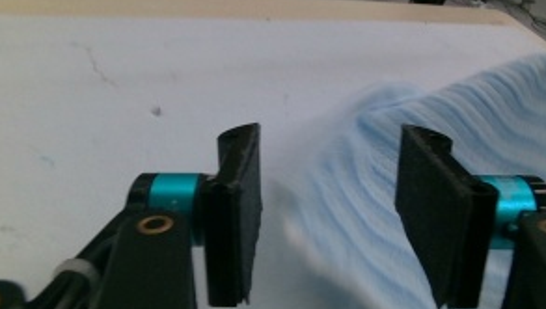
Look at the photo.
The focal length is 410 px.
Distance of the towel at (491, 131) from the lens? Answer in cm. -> 22.6 cm
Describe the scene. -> Two black gripper fingers with teal fittings reach in over a white, slightly marked surface. A light blue, ridged piece of fabric lies rumpled on the right side, partly behind the right finger. A pale tan edge runs along the top of the surface.
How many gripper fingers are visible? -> There are two gripper fingers visible.
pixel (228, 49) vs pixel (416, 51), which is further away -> Pixel (416, 51)
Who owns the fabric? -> I can't tell from the photo who owns it.
